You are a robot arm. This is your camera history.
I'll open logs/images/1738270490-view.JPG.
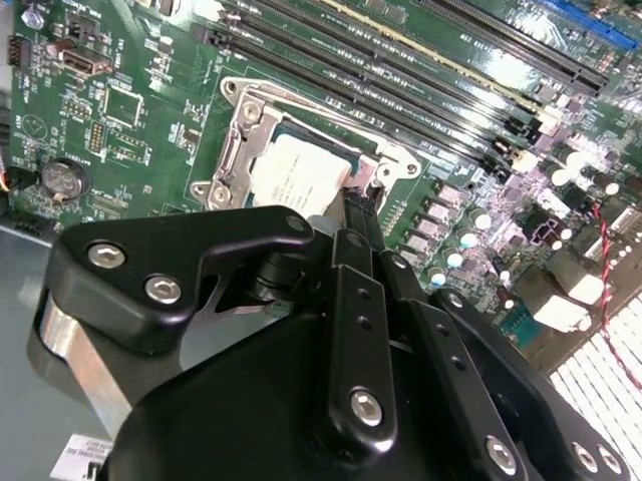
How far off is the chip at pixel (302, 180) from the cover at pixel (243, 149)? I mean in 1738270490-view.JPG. Roughly 32 millimetres in a straight line.
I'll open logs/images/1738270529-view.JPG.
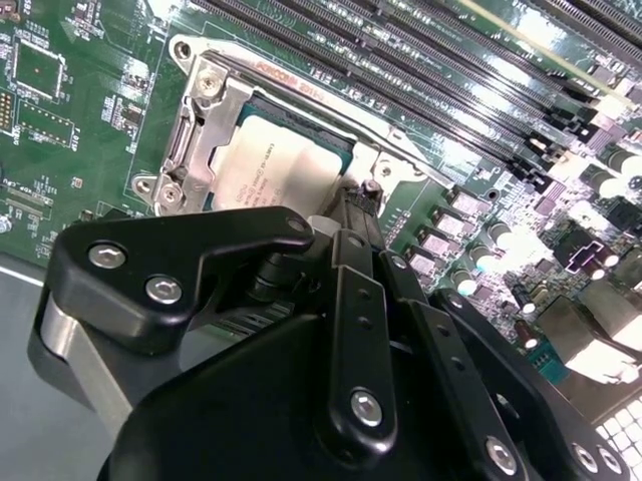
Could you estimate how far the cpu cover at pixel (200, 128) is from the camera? Its depth is about 141 millimetres.
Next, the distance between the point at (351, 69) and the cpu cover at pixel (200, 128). Roughly 57 millimetres.
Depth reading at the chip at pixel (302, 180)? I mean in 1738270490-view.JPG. Around 193 millimetres.
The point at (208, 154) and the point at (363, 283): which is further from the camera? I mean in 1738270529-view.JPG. The point at (208, 154) is more distant.
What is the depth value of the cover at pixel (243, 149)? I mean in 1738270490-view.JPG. Approximately 190 millimetres.
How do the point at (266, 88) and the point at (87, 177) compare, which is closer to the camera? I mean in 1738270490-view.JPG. The point at (266, 88) is the nearer one.
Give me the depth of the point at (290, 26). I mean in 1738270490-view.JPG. The depth is 164 millimetres.
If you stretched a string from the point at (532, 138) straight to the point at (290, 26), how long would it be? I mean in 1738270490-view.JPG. roughly 114 millimetres
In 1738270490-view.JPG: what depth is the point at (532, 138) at Close to 171 millimetres.
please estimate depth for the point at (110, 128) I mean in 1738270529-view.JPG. I'd estimate 149 millimetres.
